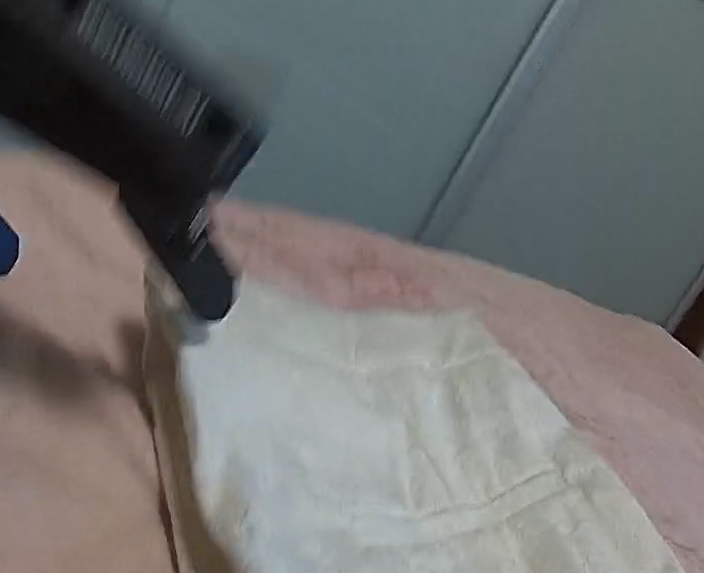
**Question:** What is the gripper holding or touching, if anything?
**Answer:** The corner of a cream-coloured cloth item

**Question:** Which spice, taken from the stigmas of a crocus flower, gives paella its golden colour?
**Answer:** Saffron

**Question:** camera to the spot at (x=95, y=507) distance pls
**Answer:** roughly 19.0 centimeters

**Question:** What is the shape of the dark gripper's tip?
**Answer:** It is a narrow finger with a rounded end.

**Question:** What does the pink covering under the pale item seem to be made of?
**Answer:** Soft fabric

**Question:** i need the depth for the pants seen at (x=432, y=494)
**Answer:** roughly 25.2 centimeters

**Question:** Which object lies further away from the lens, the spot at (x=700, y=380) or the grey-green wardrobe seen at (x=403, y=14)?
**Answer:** the grey-green wardrobe seen at (x=403, y=14)

